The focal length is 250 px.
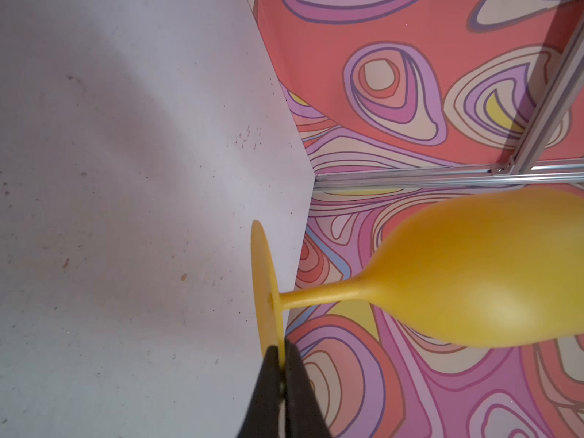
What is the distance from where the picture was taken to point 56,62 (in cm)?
16.0

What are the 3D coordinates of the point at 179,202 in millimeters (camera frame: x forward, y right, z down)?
(257, -122, -16)

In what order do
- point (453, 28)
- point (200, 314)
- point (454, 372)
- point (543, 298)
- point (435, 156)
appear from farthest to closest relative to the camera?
point (435, 156) → point (454, 372) → point (453, 28) → point (200, 314) → point (543, 298)

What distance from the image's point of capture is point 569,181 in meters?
0.541

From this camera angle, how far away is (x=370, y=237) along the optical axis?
0.626m

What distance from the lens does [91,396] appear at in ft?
0.594

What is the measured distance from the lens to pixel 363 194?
697 mm

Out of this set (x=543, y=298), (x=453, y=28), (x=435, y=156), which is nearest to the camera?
(x=543, y=298)

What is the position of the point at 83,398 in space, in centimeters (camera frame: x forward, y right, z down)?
(17.5, -15.7, 12.6)

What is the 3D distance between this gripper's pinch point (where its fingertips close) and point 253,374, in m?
0.362

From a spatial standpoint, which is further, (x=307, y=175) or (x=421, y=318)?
(x=307, y=175)

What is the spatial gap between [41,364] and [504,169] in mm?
779

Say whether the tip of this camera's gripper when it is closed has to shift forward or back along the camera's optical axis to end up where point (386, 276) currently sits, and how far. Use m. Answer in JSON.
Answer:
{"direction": "forward", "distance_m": 0.029}

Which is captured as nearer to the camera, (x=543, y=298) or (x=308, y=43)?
(x=543, y=298)

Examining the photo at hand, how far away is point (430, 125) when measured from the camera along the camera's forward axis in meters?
0.546

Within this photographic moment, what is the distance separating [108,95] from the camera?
19.2cm

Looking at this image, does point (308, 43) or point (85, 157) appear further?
point (308, 43)

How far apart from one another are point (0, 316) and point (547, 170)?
32.86 inches

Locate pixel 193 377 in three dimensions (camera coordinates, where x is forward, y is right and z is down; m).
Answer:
(0.277, -0.114, 0.171)

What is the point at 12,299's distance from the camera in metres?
0.141

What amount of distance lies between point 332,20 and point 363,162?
32.9 cm

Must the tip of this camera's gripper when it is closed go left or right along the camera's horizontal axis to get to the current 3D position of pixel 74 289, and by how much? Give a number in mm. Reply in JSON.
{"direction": "left", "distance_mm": 153}

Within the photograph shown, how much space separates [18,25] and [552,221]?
0.311m

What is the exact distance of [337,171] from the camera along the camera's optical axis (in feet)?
2.333

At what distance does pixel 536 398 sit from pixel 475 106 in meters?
0.473

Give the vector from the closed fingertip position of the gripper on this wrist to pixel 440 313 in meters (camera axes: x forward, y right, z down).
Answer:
(0.023, 0.075, -0.010)

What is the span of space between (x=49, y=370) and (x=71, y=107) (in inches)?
6.78
